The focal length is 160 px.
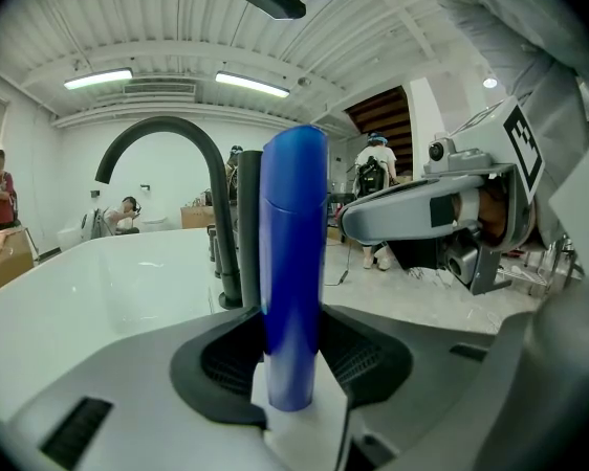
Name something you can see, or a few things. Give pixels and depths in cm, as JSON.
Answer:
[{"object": "curved faucet", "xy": [168, 126], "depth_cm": 15.8}, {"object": "bottle", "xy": [291, 268], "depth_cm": 6.6}]

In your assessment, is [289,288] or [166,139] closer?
[289,288]

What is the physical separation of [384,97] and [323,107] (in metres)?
1.242

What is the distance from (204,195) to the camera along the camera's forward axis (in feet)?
8.503

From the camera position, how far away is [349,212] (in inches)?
4.32

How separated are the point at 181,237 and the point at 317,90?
300.3cm

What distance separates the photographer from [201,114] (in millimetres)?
2313

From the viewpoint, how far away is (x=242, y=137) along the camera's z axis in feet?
9.781

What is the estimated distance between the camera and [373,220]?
101 millimetres

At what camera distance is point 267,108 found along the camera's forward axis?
9.508 ft

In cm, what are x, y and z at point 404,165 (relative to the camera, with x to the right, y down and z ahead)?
(266.2, -167.0, 322.7)

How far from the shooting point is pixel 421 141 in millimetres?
1702

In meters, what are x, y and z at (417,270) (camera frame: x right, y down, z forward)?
(1.287, 0.372, 1.414)

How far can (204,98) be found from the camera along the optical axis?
2.281 m

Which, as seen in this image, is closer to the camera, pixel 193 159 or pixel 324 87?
pixel 324 87

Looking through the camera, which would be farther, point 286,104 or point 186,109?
point 286,104

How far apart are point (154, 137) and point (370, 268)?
4.192m

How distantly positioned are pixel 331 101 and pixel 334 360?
3577mm
